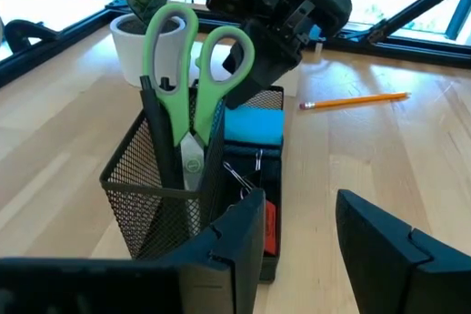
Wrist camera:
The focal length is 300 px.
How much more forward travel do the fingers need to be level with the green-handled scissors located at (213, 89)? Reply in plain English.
To be level with the green-handled scissors located at (213, 89), the gripper must still advance 10.1 cm.

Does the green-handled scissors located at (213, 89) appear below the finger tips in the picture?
Nope.

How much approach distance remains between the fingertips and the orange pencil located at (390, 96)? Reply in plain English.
Counting only the direction the gripper points, the orange pencil located at (390, 96) is ahead of the jaw tips by 36.2 cm.

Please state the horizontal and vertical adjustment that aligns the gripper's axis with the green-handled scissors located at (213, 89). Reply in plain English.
The in-plane displacement from the gripper axis to the green-handled scissors located at (213, 89) amounts to 4.8 cm to the left and 2.8 cm up.

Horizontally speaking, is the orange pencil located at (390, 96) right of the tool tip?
yep

